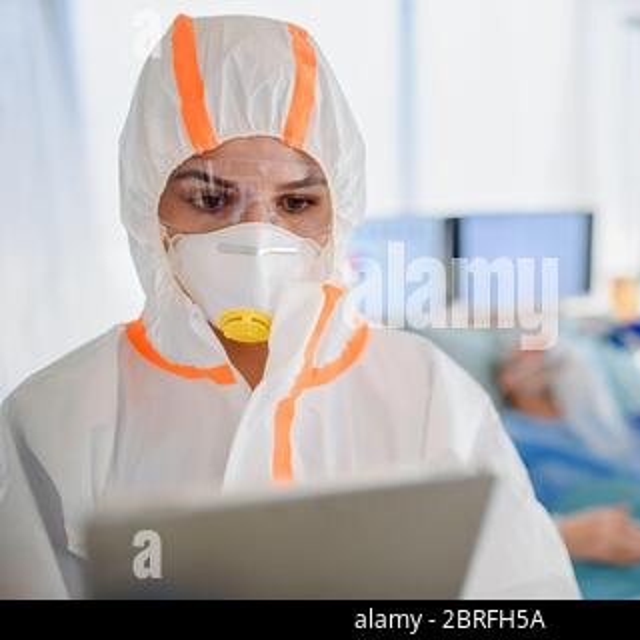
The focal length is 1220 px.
The distance separating point 127,325 and the protective hood at 209,117 is roughly 0.25 meters.
The protective hood at 209,117 has a depth from the camera of 1.20 meters.
Measured in 3D, the distance from point 407,19 to point 135,435 is 0.58 meters.
Judging by eye, point 127,325 is 1.30 meters from the camera.
The depth of point 135,435 is 1.28 meters.
Along the camera's viewing axis, point 407,19 is 1.45 meters out.
Seen from the camera, point 211,3 lies at a depth of 1.27 meters.
